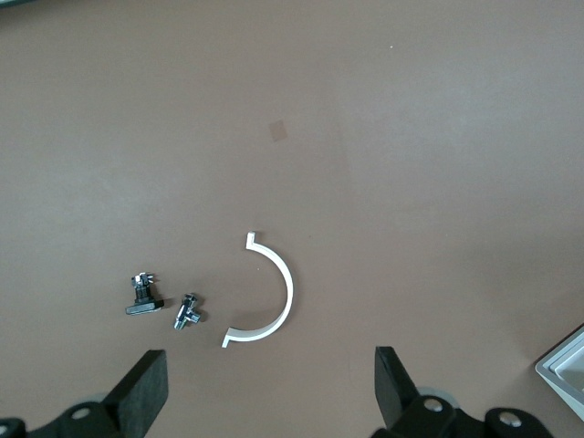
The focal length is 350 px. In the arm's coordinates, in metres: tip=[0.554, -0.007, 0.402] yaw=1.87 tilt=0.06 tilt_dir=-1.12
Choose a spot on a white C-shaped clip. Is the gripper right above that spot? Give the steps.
White C-shaped clip: pixel (235, 335)
Going straight down, the gripper lands at: (303, 237)
Offset right in the image ≈ -0.112 m
Offset up in the image ≈ -0.158 m
Image right, in the arm's axes = (cos(yaw), sin(yaw)) = (cos(1.87), sin(1.87)) = (-0.295, 0.956)
Image up, in the arm's axes = (-sin(yaw), cos(yaw)) = (-0.956, -0.295)
Move = offset right × image right + offset up × image up = -0.112 × (-0.295, 0.956) + (-0.158) × (-0.956, -0.295) = (0.184, -0.060) m
New position = tip + move = (0.554, -0.007) + (0.184, -0.060) = (0.738, -0.067) m
Length of the move = √(0.184² + (-0.060)²) = 0.194 m
Lined up (within 0.02 m)? 0.194 ≥ 0.02, so no
